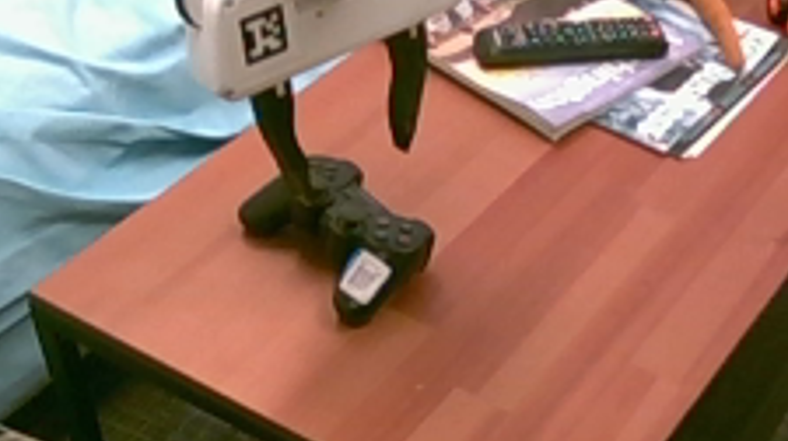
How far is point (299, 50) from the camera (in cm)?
85.3
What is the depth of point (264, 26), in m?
0.827
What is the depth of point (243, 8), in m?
0.810
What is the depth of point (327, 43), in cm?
86.6
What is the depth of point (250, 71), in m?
0.835
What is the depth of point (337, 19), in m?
0.863
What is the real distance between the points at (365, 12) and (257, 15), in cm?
8.0
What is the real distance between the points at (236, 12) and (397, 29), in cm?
13.2
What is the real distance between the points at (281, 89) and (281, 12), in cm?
5.2
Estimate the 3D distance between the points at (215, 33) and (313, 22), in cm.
6.9
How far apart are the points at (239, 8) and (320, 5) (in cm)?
5.8
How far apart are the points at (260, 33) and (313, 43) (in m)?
0.040
